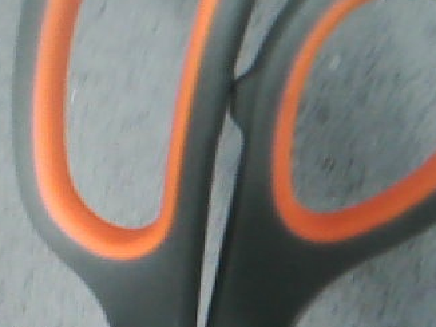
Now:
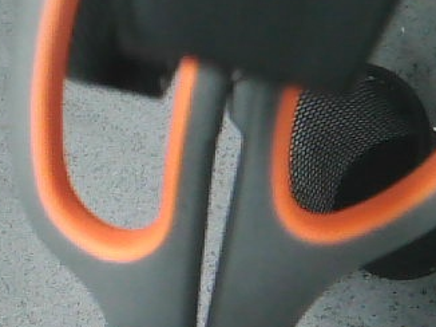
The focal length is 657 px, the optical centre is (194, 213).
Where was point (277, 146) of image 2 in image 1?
moved
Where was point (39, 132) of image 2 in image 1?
moved
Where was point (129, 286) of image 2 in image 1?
moved
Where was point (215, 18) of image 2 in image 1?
moved
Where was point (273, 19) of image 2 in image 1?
moved
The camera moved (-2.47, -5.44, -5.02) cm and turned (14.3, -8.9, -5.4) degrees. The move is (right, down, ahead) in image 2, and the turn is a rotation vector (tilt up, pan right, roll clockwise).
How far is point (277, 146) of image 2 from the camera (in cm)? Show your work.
Match in image 1: it moved, so can't triangulate
Depth by eye ≈ 9.8 cm
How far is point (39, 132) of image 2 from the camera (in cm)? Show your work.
Match in image 1: it moved, so can't triangulate
Depth by eye ≈ 10.8 cm
